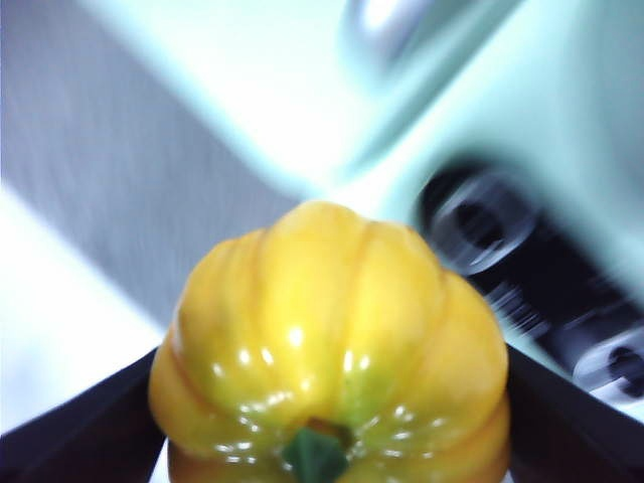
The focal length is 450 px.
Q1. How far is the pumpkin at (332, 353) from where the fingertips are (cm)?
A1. 4.8

